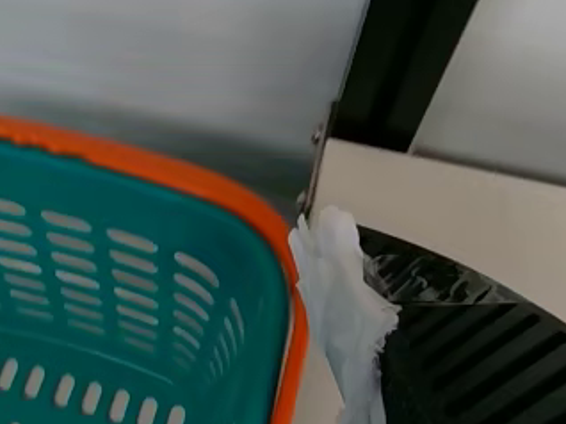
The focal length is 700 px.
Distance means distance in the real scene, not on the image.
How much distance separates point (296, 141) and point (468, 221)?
136 millimetres

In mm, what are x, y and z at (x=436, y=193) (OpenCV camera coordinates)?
(69, -8, 329)

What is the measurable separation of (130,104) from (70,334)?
0.147 m

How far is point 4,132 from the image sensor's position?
0.893ft

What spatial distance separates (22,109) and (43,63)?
0.057 m

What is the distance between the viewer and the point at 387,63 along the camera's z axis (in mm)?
304

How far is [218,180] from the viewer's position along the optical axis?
0.896 ft

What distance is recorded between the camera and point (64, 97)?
17.07 inches

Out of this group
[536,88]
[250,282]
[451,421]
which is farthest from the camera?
[536,88]

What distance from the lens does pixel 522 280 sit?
314 millimetres

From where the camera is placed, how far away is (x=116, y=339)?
400 millimetres

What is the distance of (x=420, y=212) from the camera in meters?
0.323

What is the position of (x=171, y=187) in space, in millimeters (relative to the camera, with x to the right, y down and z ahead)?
(-44, -9, 267)

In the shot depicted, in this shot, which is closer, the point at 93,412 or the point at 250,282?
the point at 250,282

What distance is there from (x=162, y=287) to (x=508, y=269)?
0.510 ft

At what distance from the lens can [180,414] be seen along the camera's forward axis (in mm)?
409

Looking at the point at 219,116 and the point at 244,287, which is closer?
the point at 244,287
